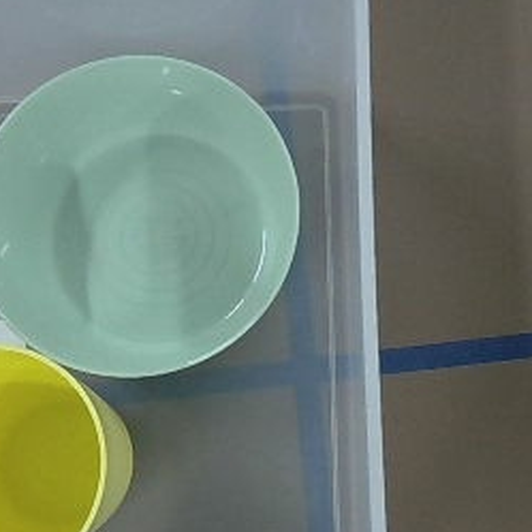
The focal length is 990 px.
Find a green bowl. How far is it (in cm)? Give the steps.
Location: (135, 191)
Opposite edges: (133, 56), (133, 377)
Size in pixels = 377 − 56 = 321 px
Physical size ≈ 12.1 cm
Distance from the camera = focal length × physical size ÷ size in pixels = 990 × 12.1 ÷ 321 = 37.3 cm
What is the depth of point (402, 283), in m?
0.403
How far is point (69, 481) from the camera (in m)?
0.385
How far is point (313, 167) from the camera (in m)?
0.410
